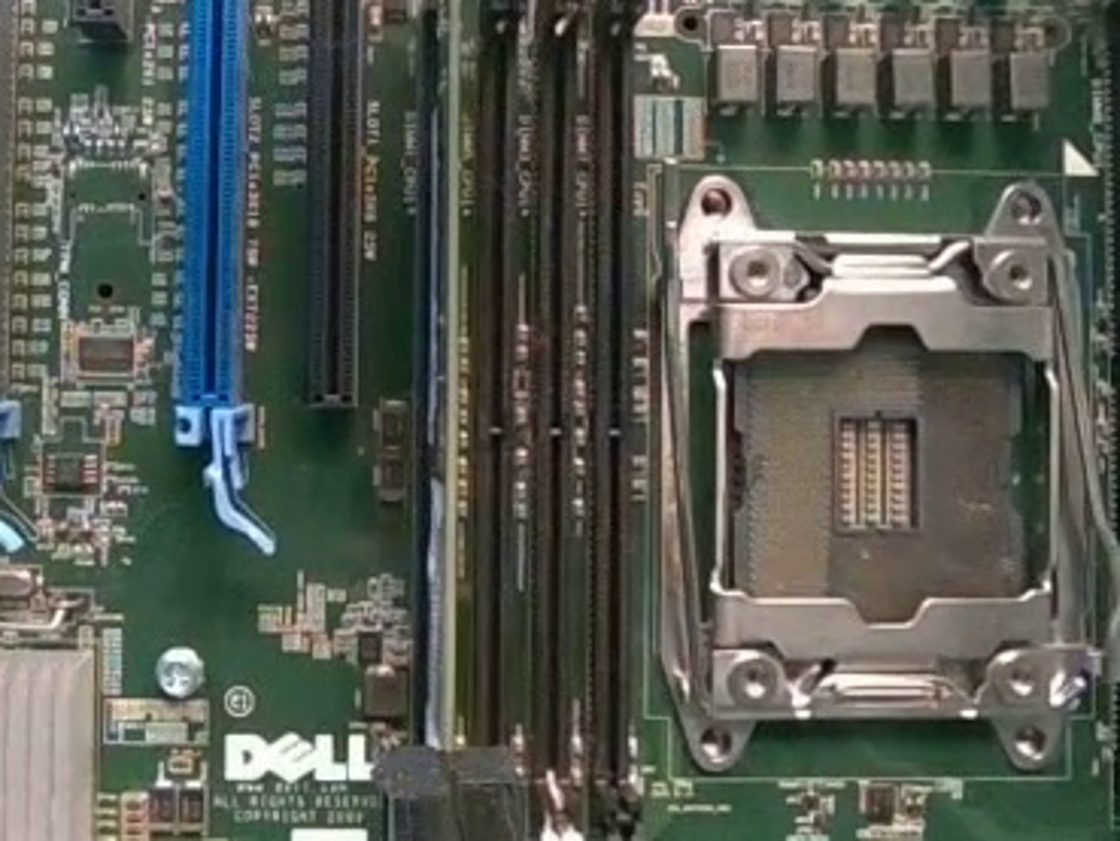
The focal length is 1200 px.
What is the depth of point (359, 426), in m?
0.212
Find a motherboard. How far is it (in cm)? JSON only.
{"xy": [538, 204], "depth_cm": 21.3}
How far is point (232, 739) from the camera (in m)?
0.208
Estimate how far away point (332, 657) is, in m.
0.210
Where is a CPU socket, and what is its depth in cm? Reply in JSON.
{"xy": [884, 529], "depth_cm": 21.1}
